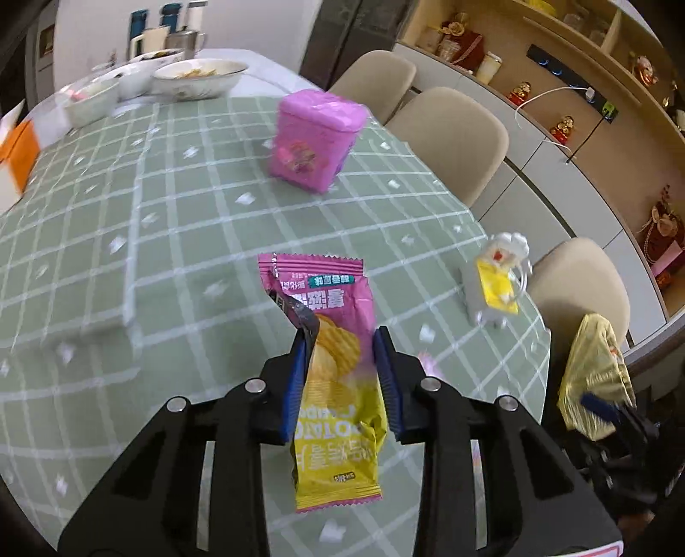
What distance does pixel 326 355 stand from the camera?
4.51 inches

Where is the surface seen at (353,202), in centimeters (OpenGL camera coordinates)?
(1.5, 7.8, -28.4)

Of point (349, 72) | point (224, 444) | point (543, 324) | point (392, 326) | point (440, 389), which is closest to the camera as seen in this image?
point (224, 444)

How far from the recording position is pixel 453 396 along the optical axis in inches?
2.72

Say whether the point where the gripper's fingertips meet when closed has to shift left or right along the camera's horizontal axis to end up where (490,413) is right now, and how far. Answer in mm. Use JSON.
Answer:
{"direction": "right", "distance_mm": 48}

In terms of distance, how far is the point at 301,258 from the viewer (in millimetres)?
129

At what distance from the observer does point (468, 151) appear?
70.4 centimetres

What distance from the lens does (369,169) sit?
1.110 feet

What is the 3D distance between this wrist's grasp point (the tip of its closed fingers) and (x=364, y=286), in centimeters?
3.1

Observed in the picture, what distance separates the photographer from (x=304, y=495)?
8.4 centimetres

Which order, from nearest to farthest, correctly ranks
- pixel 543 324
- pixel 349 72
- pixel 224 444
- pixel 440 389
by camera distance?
1. pixel 224 444
2. pixel 440 389
3. pixel 543 324
4. pixel 349 72

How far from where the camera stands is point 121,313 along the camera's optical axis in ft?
0.46

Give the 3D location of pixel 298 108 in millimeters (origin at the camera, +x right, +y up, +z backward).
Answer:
(-37, 146, -199)

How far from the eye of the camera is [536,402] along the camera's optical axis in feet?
0.68

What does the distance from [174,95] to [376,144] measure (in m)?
0.35

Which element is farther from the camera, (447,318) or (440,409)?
(447,318)

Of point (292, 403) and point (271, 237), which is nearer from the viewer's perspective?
point (292, 403)

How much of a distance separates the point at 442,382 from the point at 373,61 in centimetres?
132.1

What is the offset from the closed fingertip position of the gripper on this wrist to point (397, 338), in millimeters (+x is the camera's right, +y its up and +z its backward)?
(47, -18, -76)

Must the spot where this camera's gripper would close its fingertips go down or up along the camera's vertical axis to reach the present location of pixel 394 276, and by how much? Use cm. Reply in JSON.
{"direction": "up", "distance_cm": 3.2}

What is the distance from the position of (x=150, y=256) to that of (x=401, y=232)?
24.8cm

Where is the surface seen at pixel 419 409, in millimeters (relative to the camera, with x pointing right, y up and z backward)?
(24, -41, -70)

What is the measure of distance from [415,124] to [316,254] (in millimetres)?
807

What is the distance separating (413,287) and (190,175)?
258 millimetres

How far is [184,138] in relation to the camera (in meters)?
0.27

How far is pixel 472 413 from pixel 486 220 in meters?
1.04
